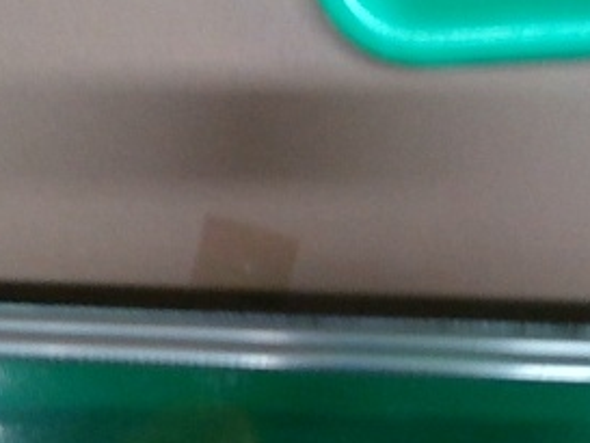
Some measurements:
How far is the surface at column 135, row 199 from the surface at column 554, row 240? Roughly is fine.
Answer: 13 cm
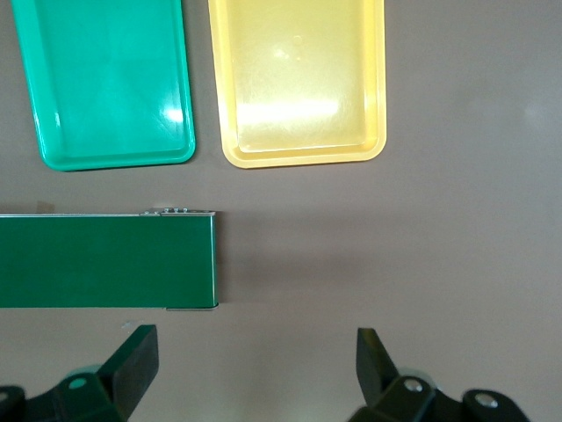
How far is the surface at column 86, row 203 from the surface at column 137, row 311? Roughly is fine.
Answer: 21 cm
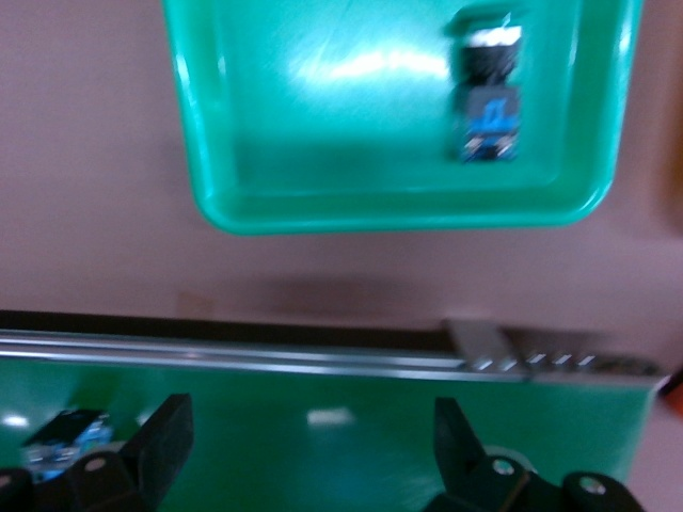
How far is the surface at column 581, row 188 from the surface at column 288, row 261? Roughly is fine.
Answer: 19 cm
